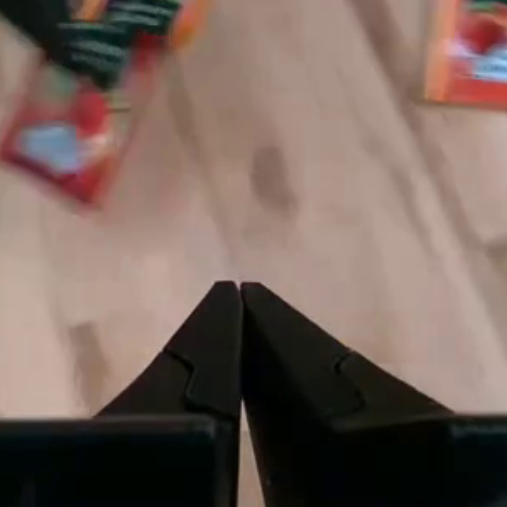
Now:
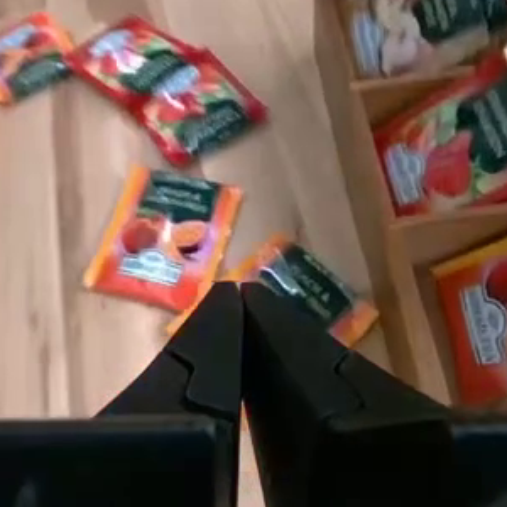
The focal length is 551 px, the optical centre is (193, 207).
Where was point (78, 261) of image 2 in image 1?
[406, 72]
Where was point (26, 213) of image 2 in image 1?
[317, 24]
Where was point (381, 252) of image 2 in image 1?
out of view
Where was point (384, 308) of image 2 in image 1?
out of view
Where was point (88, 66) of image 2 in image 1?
out of view
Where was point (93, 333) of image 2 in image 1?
[455, 151]
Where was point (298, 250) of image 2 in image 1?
out of view
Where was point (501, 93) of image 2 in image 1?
out of view
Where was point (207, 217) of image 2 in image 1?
out of view
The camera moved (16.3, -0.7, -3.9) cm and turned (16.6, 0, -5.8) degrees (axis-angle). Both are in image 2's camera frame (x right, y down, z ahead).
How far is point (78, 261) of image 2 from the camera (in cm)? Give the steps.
Match in image 1: (406, 72)
Lens distortion: small
Corrected for the turn = (406, 72) rotated by (-16.6, 0, 5.8) degrees = (406, 256)
Shift in x = 406 - 78 = 328 px
Pixels from centre = 406 - 193 = 213 px
Depth = (focal length * move right - pixels from centre * move ahead) / shift = (551 * 16.3 - 213 * (-3.9)) / 328 = (8981.3 - (-830.7)) / 328 = 9812 / 328 = 29.9 cm
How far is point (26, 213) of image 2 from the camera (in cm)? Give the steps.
Match in image 1: (317, 24)
Lens distortion: small
Corrected for the turn = (317, 24) rotated by (-16.6, 0, 5.8) degrees = (320, 202)
Shift in x = 320 - 26 = 294 px
Pixels from centre = 320 - 193 = 127 px
Depth = (focal length * move right - pixels from centre * move ahead) / shift = (551 * 16.3 - 127 * (-3.9)) / 294 = (8981.3 - (-495.3)) / 294 = 9476.6 / 294 = 32.2 cm
